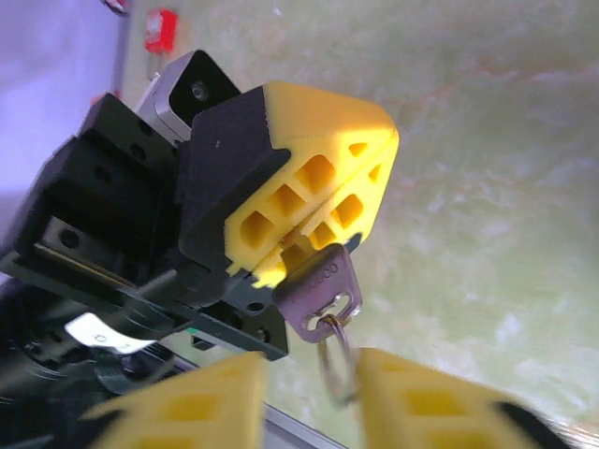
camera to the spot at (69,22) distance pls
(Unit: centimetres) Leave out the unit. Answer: 56.3
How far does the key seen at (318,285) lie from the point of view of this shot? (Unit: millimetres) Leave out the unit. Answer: 95
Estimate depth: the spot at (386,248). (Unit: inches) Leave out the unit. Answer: 10.1
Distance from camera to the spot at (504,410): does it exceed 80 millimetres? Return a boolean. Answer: false
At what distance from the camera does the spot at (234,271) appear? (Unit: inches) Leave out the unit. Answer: 4.1
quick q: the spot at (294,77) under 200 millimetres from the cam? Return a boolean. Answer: false
